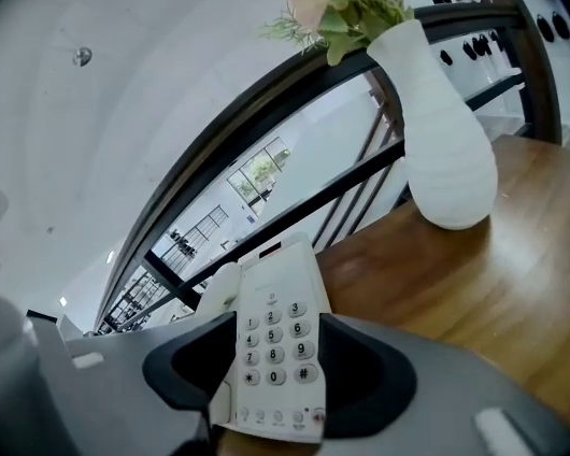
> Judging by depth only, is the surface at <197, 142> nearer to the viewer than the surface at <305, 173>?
Yes
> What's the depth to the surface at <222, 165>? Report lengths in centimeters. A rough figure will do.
33 cm
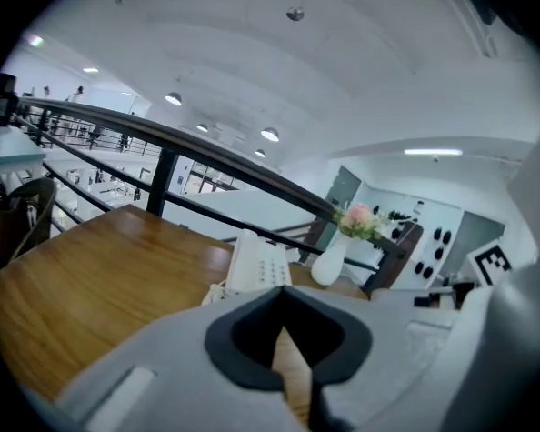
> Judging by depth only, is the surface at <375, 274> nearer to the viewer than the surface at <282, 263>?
No
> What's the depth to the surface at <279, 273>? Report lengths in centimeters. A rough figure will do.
39 cm
